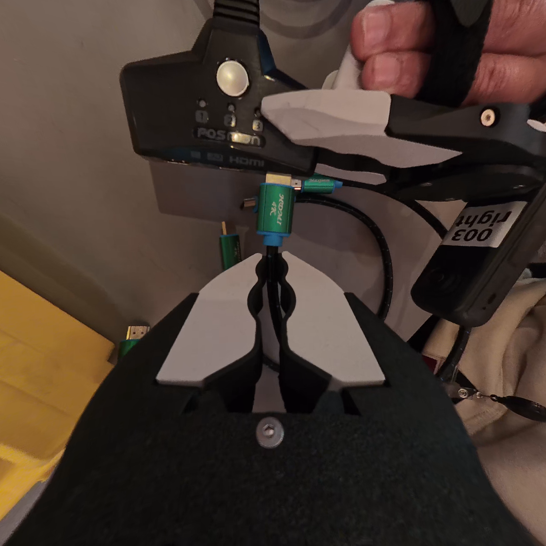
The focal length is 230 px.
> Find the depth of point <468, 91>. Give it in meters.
0.092
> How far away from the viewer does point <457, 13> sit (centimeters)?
8.0
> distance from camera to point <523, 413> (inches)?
9.5
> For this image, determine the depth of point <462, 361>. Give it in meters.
0.293
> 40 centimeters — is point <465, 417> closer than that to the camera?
Yes.
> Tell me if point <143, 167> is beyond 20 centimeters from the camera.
No.
